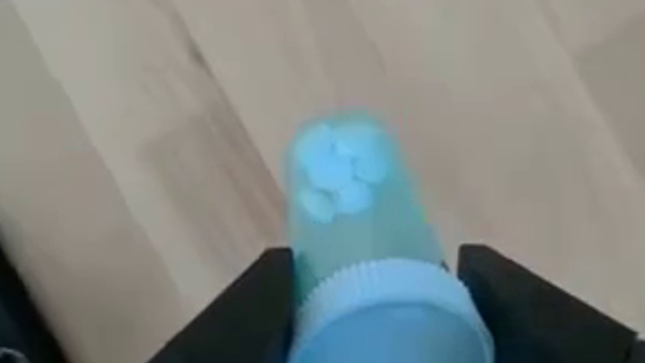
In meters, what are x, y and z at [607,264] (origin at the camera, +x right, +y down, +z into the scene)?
(0.083, 0.024, 0.216)

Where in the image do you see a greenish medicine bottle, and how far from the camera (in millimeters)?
[348,206], 117 millimeters

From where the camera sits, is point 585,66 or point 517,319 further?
point 585,66

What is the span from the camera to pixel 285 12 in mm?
224

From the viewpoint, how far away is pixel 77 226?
0.811 feet

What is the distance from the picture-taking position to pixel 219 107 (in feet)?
0.761

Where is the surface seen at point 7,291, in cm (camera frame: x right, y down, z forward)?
(-10.8, 3.8, 25.3)

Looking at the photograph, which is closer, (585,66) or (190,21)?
(585,66)

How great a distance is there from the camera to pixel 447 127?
8.64 inches

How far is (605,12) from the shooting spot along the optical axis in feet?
0.681

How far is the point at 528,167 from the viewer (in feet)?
0.710

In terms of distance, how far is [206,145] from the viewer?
0.234 metres

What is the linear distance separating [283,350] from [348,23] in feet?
0.503

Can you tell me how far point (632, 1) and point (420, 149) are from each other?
2.84 inches

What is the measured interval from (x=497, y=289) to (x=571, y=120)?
134 mm

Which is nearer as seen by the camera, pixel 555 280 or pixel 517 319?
pixel 517 319

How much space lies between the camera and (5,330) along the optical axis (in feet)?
0.806

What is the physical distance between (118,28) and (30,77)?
3.6 cm
